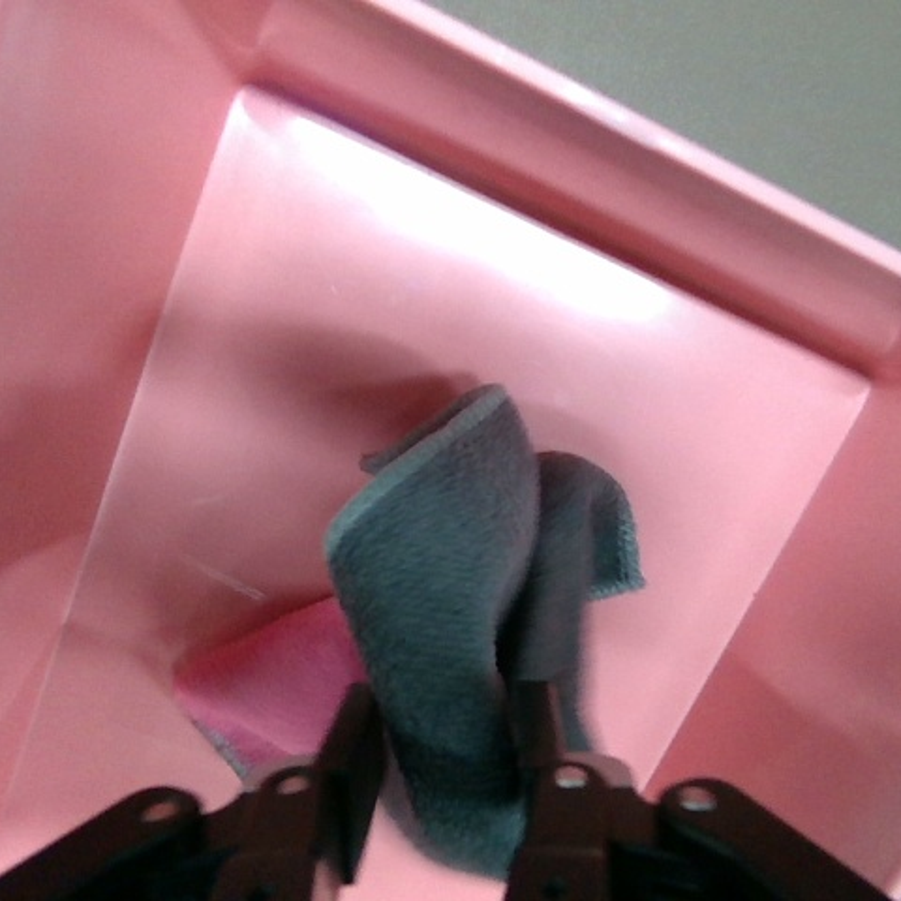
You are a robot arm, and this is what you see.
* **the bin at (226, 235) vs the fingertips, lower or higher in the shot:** Higher
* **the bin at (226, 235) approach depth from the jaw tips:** 2.4 inches
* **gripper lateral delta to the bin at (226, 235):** Left by 2.7 inches
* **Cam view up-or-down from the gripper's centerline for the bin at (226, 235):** Up
